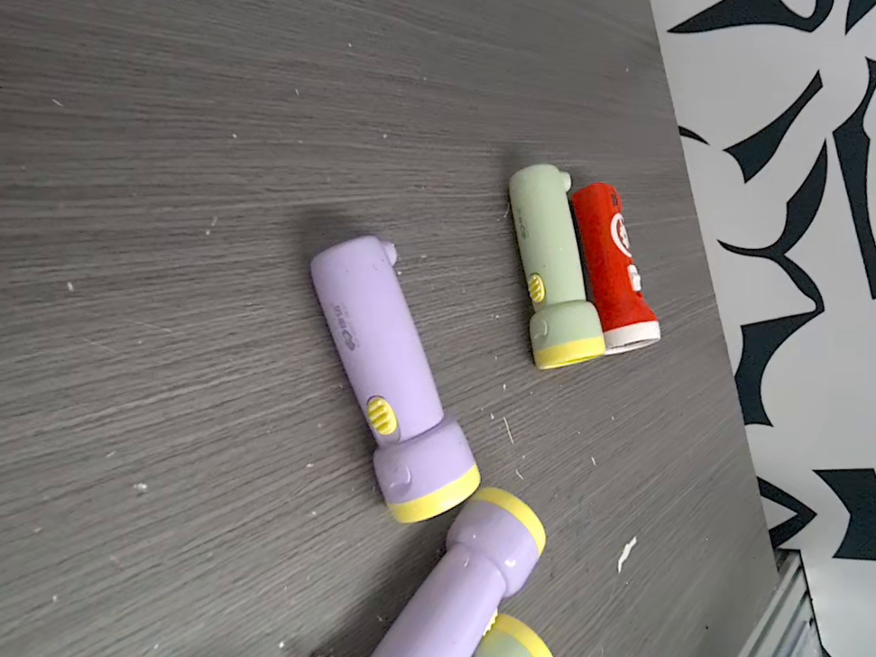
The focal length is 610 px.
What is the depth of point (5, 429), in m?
0.19
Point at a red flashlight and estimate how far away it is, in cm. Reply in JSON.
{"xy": [630, 322], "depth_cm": 42.6}
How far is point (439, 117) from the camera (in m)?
0.37
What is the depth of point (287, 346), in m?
0.27
